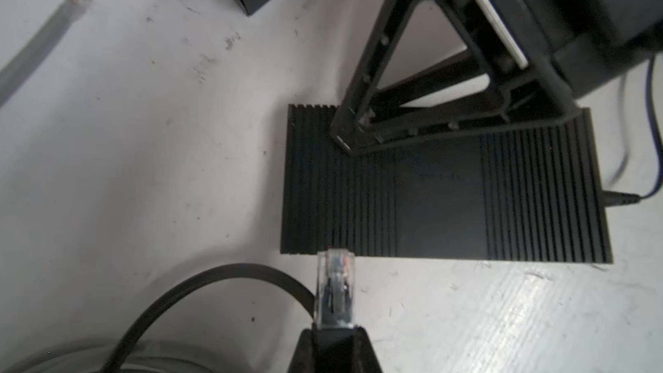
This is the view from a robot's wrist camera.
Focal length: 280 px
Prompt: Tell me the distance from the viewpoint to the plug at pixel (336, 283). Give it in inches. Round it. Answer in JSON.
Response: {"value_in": 3}

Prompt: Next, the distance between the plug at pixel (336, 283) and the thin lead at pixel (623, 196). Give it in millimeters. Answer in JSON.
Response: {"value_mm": 159}

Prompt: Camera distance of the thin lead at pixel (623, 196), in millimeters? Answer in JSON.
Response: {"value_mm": 142}

